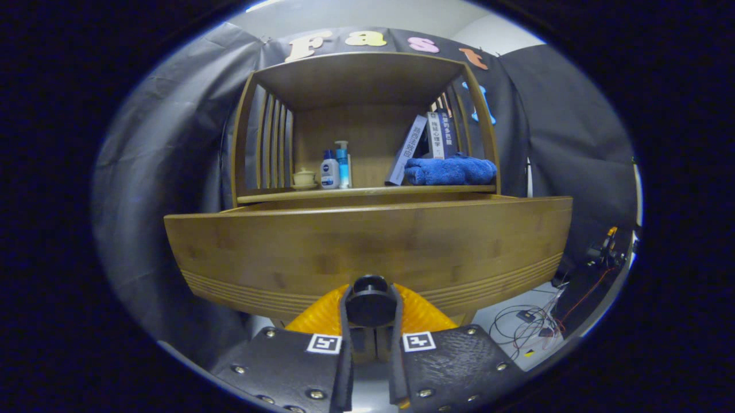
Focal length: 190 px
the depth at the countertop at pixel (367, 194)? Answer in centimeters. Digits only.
31.5
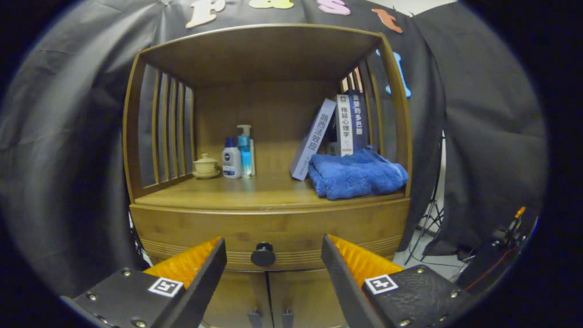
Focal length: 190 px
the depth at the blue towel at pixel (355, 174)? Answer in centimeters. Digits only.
29.7
